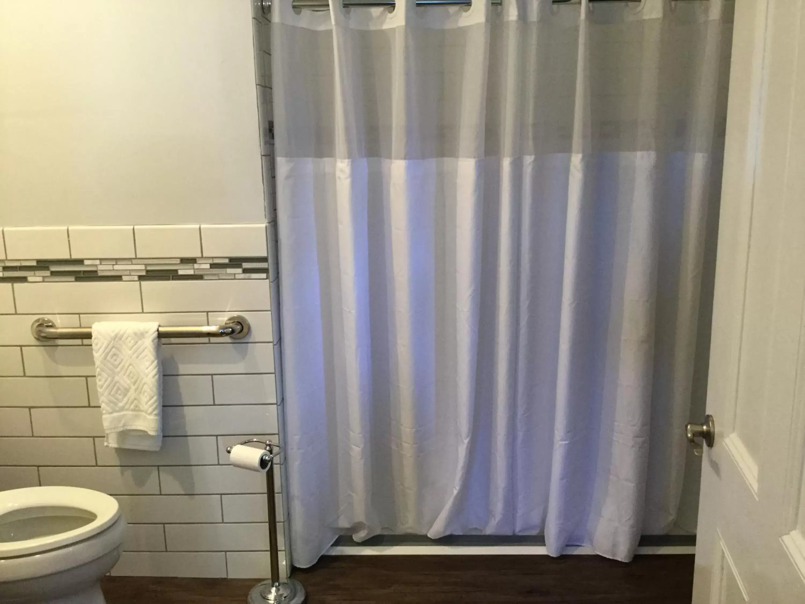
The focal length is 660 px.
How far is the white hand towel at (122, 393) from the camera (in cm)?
187.8
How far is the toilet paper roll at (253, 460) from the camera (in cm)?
183.0
